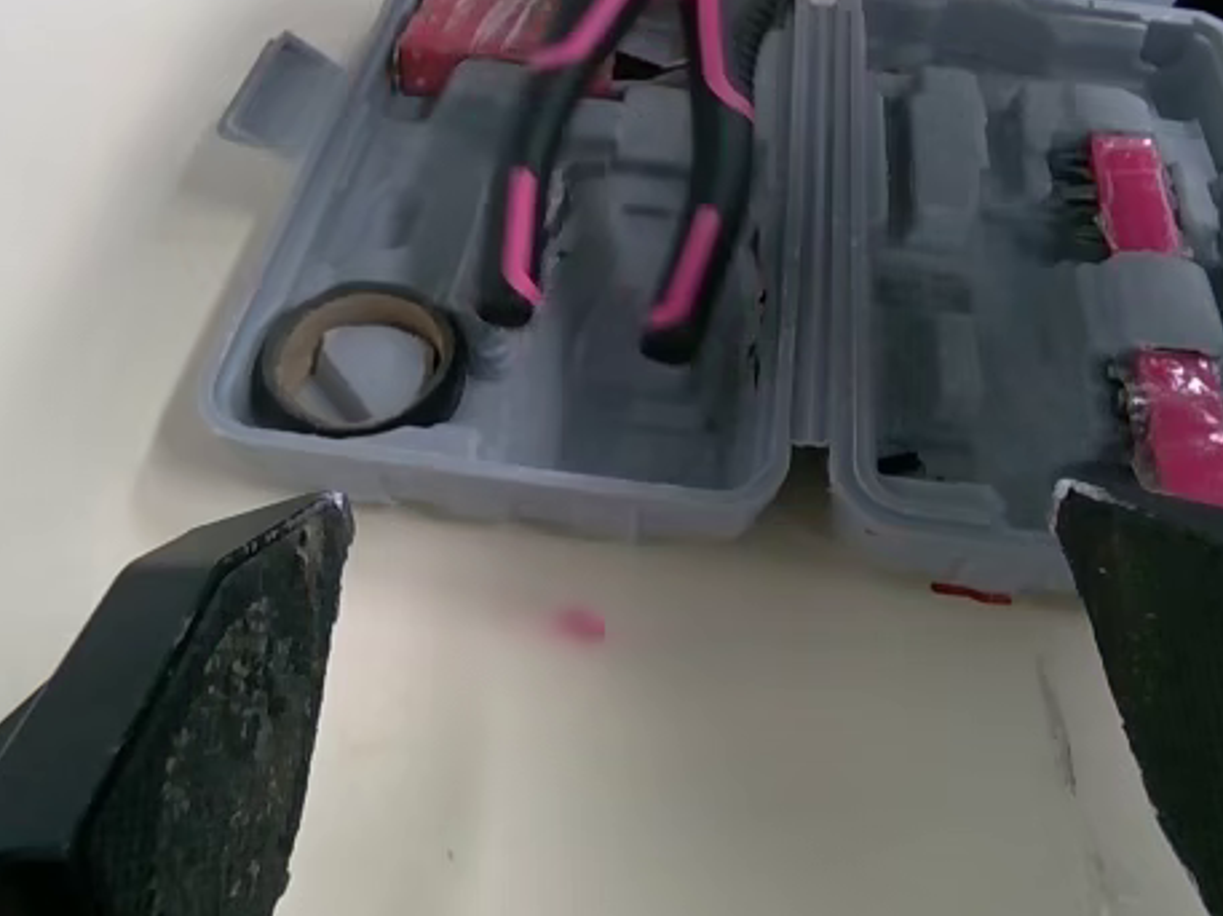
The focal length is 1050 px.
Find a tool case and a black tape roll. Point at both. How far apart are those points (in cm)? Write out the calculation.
Tool case: at (911, 325), depth: about 23.1 cm
Black tape roll: at (365, 303), depth: about 21.8 cm
Gap across the image: about 11.7 cm
Depth gap = 23.1 - 21.8 = 1.3 cm
Straight-line distance = sqrt(gap across the image^2 + depth gap^2) = sqrt(11.7^2 + 1.3^2) = 11.8 cm
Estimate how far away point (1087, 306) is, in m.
0.23
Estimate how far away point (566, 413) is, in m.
0.21
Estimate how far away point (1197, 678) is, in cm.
7.9
